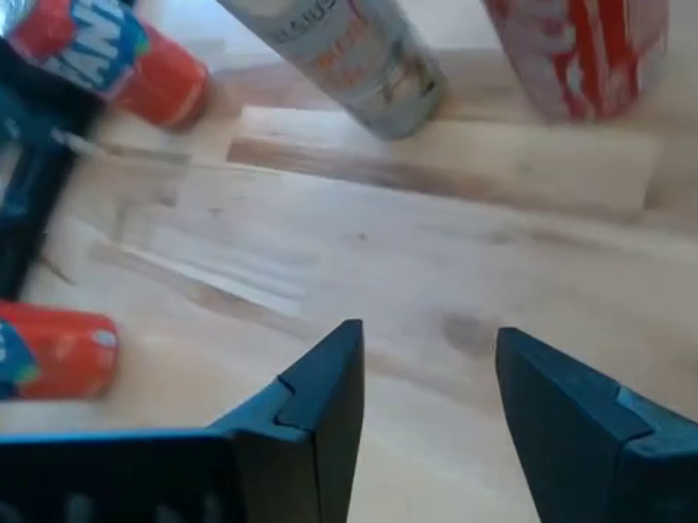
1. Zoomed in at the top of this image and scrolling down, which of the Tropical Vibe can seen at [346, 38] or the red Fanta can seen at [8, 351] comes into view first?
the Tropical Vibe can
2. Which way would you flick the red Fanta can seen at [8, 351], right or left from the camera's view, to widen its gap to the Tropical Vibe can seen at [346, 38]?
left
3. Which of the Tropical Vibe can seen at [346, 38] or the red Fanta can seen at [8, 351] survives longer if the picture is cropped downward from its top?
the red Fanta can
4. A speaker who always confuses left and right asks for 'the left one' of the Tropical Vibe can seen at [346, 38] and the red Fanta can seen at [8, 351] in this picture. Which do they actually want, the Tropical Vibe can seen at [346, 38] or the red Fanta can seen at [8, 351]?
the Tropical Vibe can
